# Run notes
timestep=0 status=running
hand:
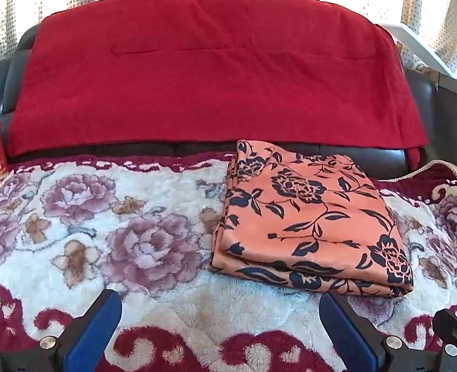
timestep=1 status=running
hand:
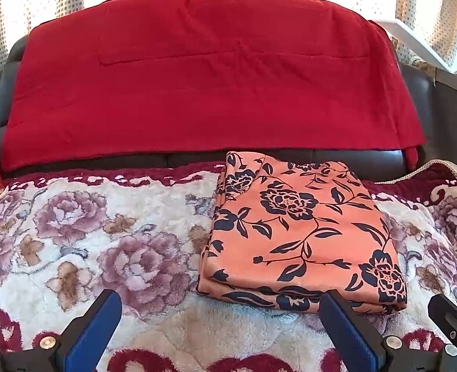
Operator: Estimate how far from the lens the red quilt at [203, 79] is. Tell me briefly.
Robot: 57.9 cm.
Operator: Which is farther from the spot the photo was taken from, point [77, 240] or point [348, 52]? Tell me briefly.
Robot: Point [348, 52] is further away.
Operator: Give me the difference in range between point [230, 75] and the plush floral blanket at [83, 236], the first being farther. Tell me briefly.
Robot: 23.9 cm behind.
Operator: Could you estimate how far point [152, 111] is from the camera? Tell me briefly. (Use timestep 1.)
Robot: Maybe 57.5 cm.
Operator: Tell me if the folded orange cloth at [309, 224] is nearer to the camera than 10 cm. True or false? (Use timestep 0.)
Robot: False.
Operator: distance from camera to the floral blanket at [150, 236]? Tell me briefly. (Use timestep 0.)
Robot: Roughly 32.7 cm.
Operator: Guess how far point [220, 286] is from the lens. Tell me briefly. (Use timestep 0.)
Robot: About 24.9 cm from the camera.
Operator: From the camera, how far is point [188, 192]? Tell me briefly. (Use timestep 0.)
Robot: 41.4 cm, roughly.
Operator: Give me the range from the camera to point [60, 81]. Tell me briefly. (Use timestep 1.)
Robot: 54.6 cm from the camera.
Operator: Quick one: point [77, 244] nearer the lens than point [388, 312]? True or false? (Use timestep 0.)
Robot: False.
